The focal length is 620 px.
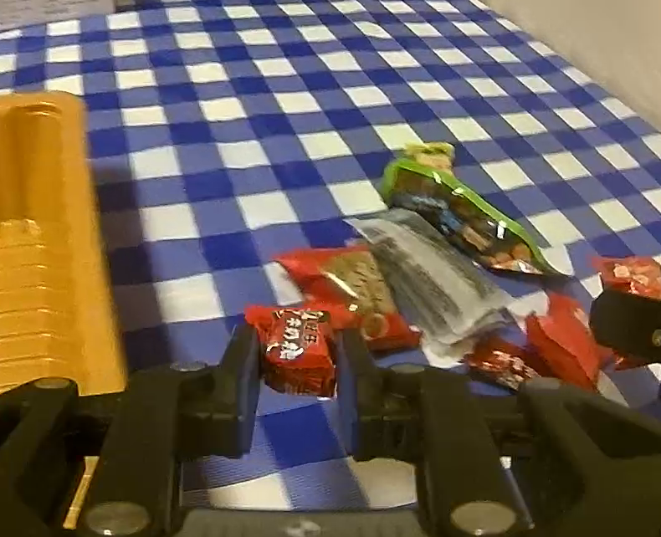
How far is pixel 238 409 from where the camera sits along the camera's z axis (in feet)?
0.329

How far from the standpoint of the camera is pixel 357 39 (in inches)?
20.58

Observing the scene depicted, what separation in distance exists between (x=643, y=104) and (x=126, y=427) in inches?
21.02

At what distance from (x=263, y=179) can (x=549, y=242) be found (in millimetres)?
175

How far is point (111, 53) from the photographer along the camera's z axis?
456 mm

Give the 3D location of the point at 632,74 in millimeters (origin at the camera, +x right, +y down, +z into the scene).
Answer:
(272, -165, 492)

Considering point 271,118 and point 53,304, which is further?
point 271,118

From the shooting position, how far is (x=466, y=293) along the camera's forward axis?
0.286m

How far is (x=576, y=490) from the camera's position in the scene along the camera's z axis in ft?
0.233

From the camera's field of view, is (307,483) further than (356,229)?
No

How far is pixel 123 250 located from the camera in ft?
1.012

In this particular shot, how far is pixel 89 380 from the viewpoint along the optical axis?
18.3cm

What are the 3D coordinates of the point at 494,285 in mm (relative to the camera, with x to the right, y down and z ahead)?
(80, 9, 300)

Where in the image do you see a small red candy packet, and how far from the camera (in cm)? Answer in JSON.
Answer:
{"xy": [299, 350], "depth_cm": 14.8}

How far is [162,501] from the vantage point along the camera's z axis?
0.066 meters

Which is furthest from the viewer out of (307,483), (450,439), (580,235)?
(580,235)

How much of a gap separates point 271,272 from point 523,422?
0.229 metres

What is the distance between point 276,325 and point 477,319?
0.146 meters

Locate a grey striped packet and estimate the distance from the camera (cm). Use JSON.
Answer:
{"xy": [427, 283], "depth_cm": 29.1}

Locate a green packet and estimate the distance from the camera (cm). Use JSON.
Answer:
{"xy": [452, 212], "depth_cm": 32.6}
